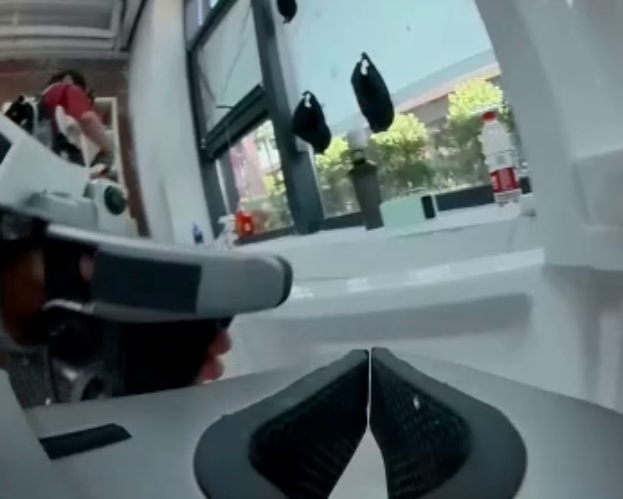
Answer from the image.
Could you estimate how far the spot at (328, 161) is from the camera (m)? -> 1.058 m
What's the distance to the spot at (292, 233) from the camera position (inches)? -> 49.3 in
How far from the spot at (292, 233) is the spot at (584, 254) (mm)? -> 1178 mm
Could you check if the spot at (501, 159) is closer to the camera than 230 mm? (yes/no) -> no
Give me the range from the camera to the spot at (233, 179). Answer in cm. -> 170.5 cm
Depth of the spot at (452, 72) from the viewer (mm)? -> 614 mm
